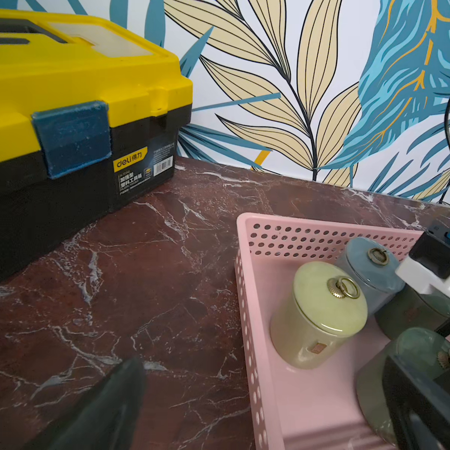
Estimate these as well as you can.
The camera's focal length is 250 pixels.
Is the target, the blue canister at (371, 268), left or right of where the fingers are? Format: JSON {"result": "right"}
